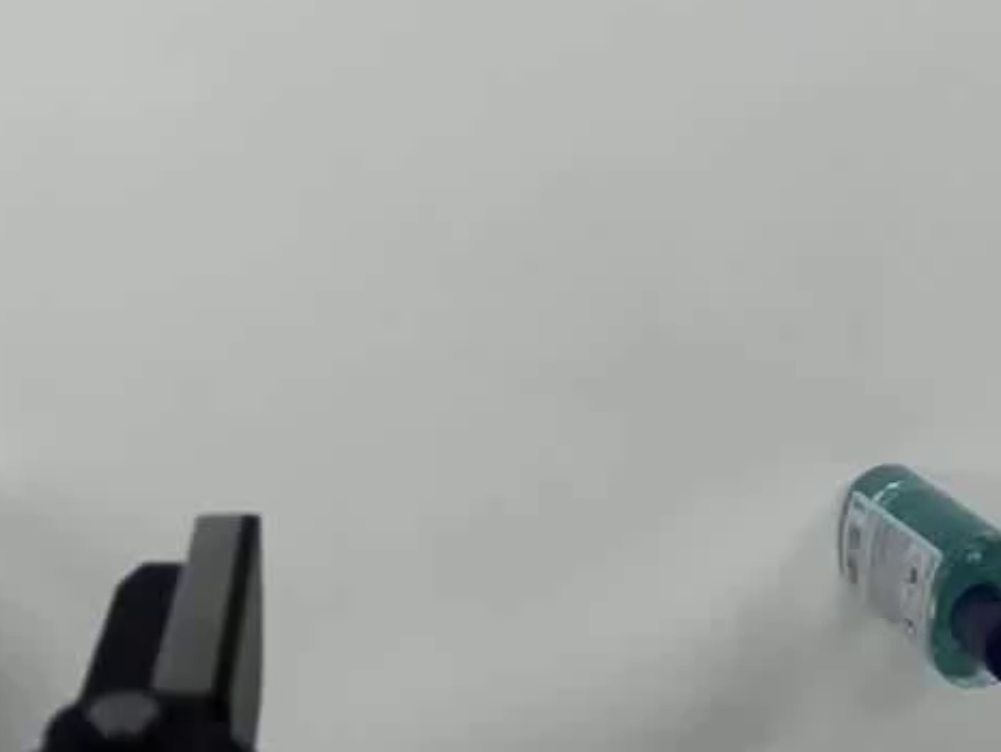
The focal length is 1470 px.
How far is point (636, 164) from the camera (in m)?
0.51
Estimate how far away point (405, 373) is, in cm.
51.9
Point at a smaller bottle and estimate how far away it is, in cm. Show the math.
Pixel: (918, 556)
Edges: (902, 632), (997, 529)
Span in the image = sqrt((997 - 902)**2 + (632 - 529)**2) = 140 px
True span ~ 4.3 cm
Depth = focal length * true span / span in the image = 1470 * 4.3 / 140 = 45.1 cm
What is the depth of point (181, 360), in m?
0.52
